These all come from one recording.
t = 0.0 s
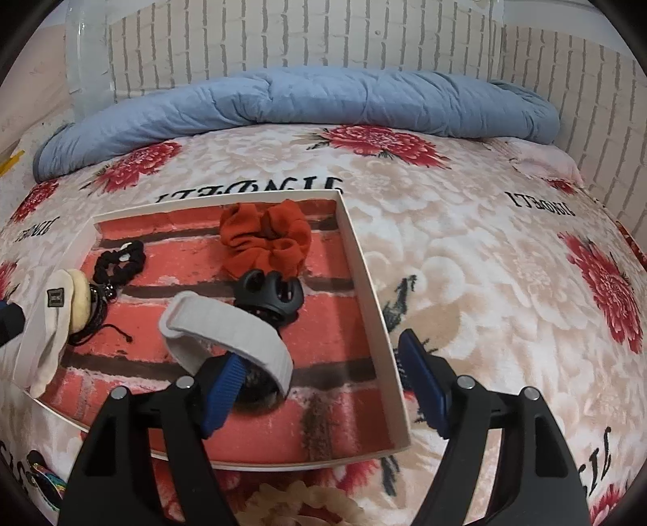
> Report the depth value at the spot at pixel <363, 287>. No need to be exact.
Roughly 0.18 m from the viewpoint.
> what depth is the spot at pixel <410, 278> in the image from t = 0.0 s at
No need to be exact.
The spot at pixel <410, 278> in the image from t = 0.0 s sits about 0.22 m away.
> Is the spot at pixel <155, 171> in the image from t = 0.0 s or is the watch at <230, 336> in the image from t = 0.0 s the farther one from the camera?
Probably the spot at pixel <155, 171> in the image from t = 0.0 s.
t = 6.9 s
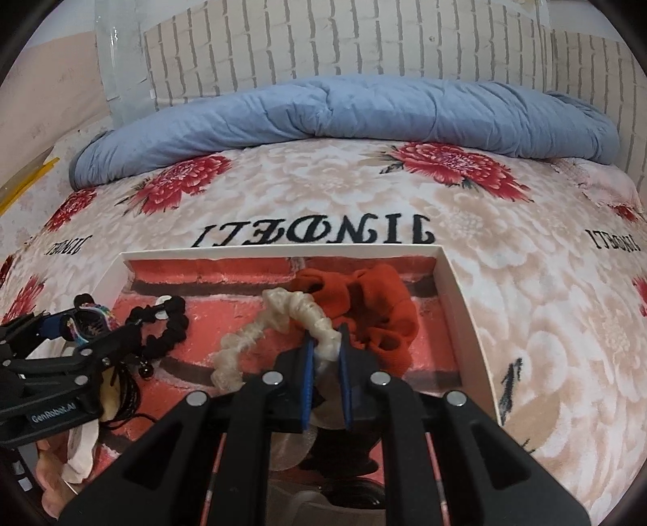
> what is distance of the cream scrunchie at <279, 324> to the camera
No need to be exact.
Maybe 0.13 m.
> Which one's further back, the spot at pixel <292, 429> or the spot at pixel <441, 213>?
Probably the spot at pixel <441, 213>.
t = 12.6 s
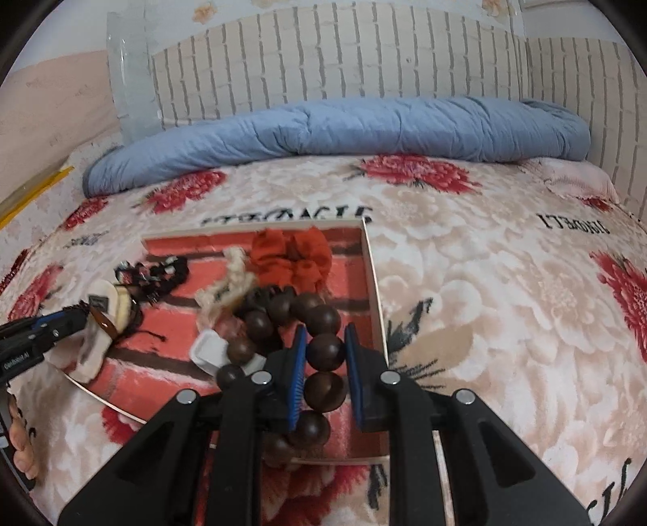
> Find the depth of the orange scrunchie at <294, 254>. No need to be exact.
0.23 m.
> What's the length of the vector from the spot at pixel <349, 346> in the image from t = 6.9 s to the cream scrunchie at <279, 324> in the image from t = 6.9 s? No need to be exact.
They're about 0.04 m apart.
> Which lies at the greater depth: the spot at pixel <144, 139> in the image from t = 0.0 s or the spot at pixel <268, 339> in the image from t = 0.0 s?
The spot at pixel <144, 139> in the image from t = 0.0 s, by depth.
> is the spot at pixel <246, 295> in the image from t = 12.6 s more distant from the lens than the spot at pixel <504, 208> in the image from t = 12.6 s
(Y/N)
N
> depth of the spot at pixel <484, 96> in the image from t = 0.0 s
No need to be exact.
About 0.50 m.
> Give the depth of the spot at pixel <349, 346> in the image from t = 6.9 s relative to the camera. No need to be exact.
It's about 0.10 m away.
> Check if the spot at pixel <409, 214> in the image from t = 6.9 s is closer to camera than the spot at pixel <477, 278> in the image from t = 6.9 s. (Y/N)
N
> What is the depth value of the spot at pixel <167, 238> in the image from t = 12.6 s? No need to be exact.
About 0.30 m.
